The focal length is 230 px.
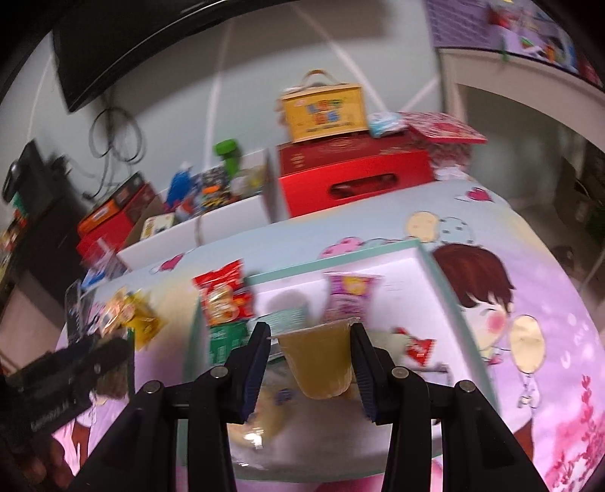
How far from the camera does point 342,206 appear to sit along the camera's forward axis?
39.9 centimetres

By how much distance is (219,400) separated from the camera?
63mm

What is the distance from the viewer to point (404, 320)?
0.228 m

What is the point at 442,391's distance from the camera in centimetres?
6.6

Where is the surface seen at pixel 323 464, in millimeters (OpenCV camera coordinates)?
(15, 173, 149)

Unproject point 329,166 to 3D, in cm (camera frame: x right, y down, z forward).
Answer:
(4.6, -19.8, 42.7)

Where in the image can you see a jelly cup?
(315,359)

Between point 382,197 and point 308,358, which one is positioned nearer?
point 308,358

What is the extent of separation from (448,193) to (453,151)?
261 mm

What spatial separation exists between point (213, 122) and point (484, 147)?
98.0cm

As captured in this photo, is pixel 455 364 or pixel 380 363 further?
pixel 455 364

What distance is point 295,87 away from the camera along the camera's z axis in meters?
0.461

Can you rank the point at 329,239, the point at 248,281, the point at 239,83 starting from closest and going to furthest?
the point at 248,281, the point at 329,239, the point at 239,83

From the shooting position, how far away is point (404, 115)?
48.6 centimetres

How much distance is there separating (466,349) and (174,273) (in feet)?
1.483

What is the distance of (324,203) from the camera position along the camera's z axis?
1.495 feet

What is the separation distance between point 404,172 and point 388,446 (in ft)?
1.558

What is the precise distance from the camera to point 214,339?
0.239 metres
